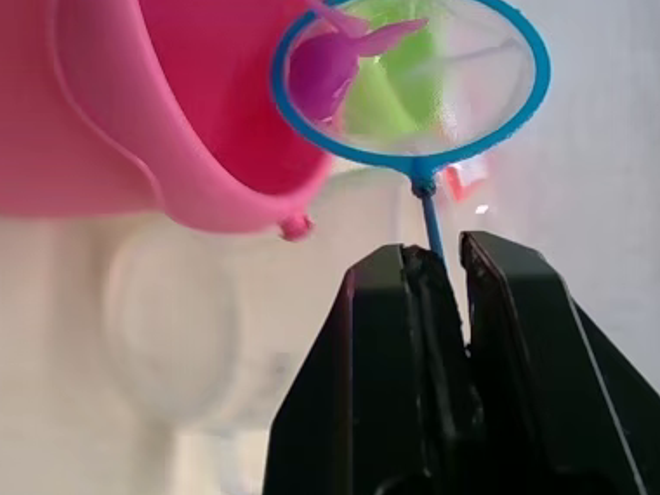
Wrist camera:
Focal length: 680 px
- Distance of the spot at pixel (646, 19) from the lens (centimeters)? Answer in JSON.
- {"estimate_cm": 61.1}
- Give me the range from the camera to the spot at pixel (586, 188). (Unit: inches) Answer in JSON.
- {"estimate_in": 25.3}
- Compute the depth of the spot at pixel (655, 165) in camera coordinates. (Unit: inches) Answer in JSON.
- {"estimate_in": 24.4}
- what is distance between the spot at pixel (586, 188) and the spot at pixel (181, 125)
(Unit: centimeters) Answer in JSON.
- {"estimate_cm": 57.0}
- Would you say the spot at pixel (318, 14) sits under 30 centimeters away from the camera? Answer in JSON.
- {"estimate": true}
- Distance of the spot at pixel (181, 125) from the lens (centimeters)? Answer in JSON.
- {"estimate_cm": 14.6}
